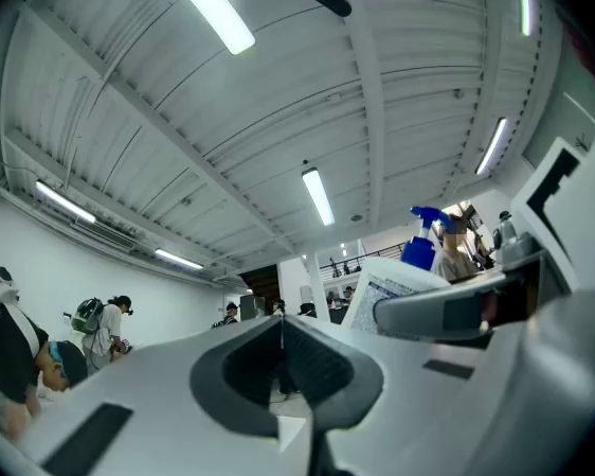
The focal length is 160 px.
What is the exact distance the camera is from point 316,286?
3232 mm

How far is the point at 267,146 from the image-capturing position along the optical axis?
5.076 feet

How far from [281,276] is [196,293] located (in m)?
2.67

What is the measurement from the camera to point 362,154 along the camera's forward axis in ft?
5.98

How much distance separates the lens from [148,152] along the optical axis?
3.890ft

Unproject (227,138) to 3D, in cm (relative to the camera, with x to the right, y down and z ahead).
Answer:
(-69.5, -101.5, 135.6)

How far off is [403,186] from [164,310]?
573.6cm

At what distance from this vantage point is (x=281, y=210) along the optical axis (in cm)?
254.8

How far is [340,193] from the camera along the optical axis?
2423 mm

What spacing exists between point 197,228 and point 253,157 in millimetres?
1735

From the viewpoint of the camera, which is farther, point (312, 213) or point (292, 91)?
point (312, 213)

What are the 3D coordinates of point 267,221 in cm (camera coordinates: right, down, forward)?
(-51.0, -28.9, 264.3)

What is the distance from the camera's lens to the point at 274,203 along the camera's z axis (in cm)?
236.9

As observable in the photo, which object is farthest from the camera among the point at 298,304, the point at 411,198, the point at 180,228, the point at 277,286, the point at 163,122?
the point at 277,286

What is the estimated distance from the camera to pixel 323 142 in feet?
5.29

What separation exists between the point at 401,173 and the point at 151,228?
13.667 feet

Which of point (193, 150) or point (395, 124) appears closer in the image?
point (193, 150)

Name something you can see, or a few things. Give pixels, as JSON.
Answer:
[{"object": "bottle", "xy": [426, 245]}]
